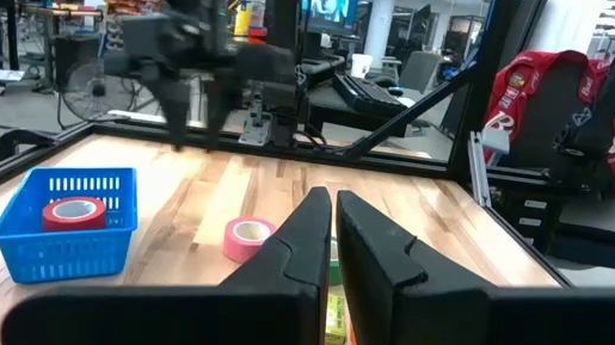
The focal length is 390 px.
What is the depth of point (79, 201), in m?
0.456
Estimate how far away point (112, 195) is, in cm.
52.3
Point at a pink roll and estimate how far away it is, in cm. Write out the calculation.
Pixel: (248, 229)
Edge pixels: (226, 255), (258, 219)
Span in pixels = √((258 - 226)² + (255 - 219)²) = 48 px
Physical span ≈ 5.9 cm
Depth = focal length · physical span / span in pixels = 390 · 5.9 / 48 = 47.9 cm
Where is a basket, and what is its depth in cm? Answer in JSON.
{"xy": [49, 256], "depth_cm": 35.7}
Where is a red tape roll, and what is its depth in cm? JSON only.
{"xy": [73, 213], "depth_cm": 44.0}
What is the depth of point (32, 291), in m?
0.357
